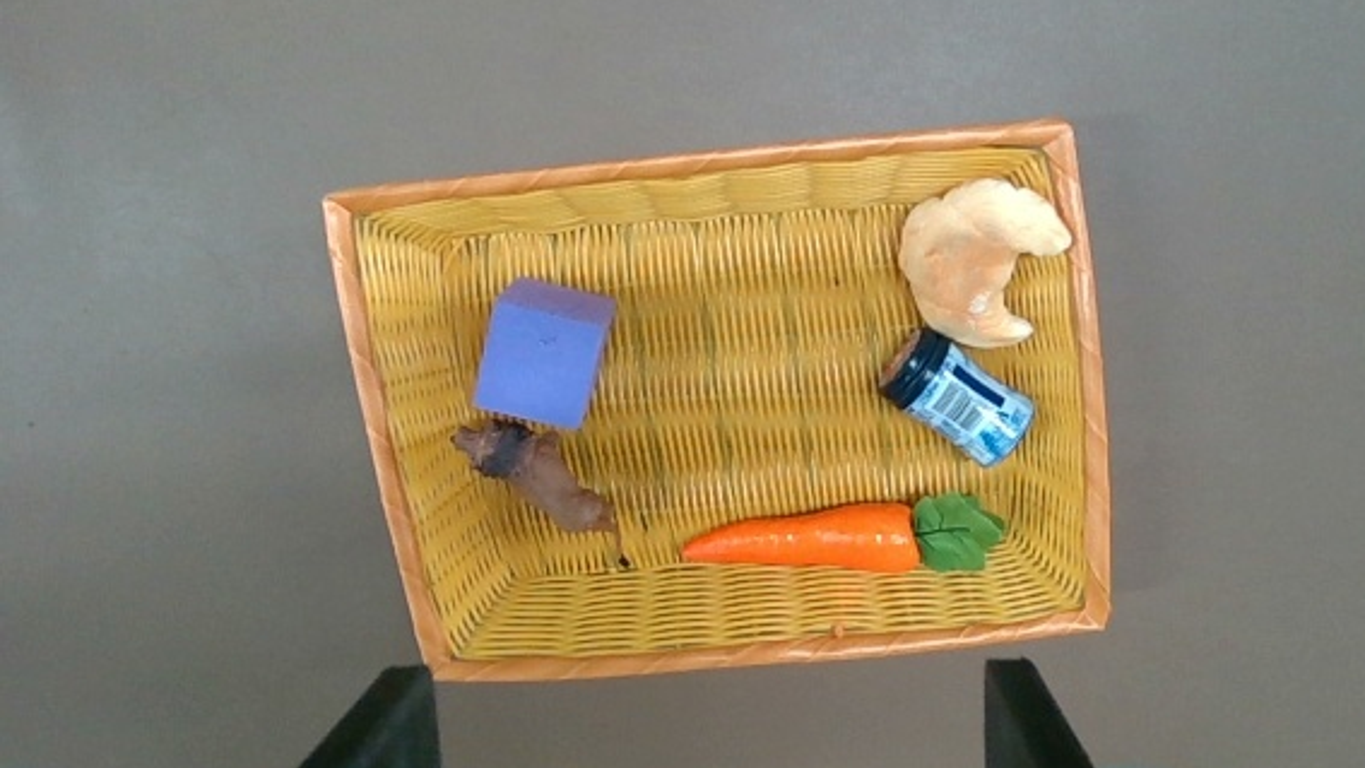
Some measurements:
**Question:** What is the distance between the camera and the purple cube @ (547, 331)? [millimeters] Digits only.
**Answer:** 494

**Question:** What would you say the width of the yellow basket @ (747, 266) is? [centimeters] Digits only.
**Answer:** 39.4

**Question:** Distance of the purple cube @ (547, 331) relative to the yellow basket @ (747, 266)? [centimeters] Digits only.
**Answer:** 12.4

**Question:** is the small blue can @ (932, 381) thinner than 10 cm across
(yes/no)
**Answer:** Yes

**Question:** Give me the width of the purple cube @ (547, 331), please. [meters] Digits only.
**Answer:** 0.059

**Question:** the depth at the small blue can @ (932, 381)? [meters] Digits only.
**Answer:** 0.516

